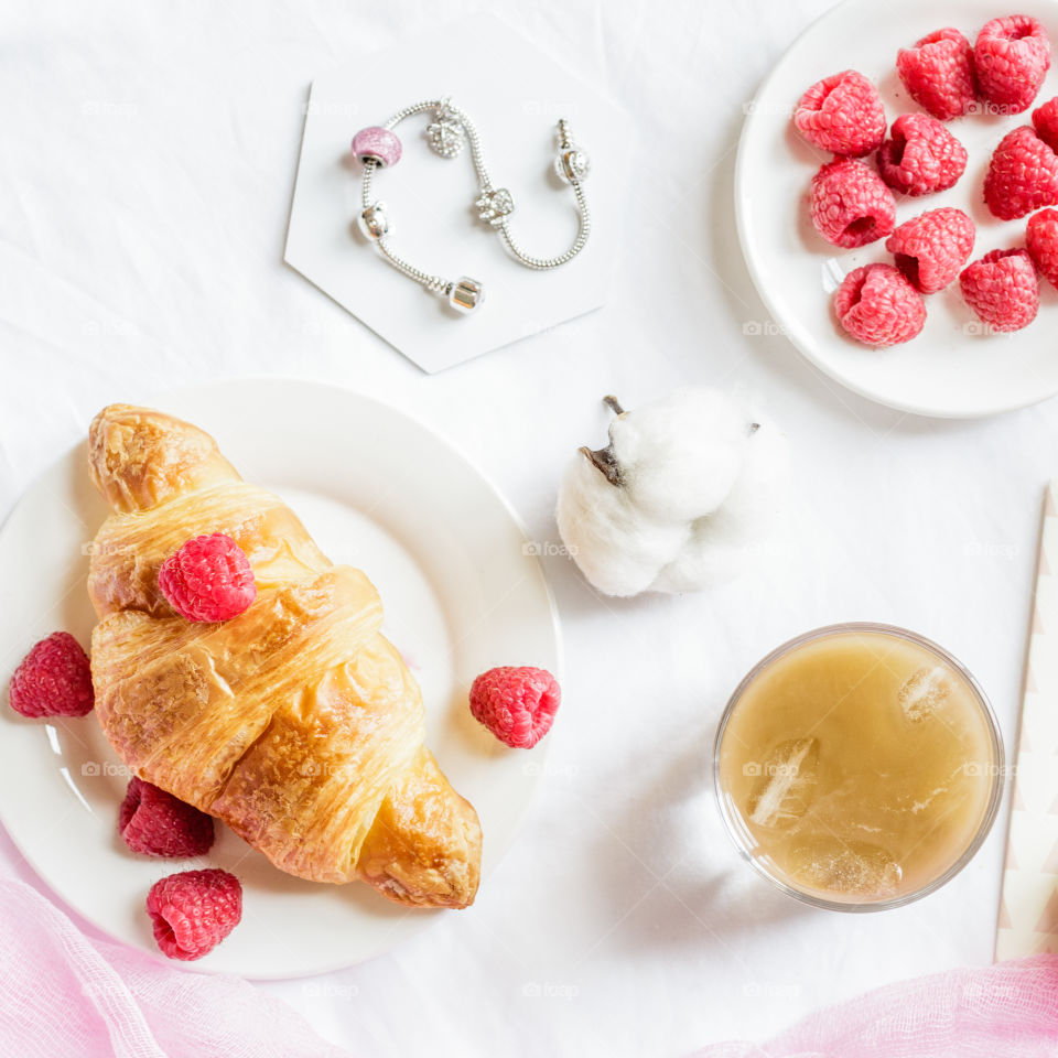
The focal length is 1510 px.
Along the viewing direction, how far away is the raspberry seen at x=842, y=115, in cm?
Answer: About 39.2 centimeters
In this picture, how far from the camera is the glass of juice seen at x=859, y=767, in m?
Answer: About 0.377 meters
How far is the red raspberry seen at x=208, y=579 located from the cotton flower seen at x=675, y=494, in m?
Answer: About 0.114 meters
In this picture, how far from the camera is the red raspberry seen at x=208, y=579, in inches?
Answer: About 13.7 inches
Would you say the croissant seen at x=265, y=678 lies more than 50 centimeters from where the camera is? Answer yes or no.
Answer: No
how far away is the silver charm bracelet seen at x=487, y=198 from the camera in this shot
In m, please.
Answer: About 0.408 meters
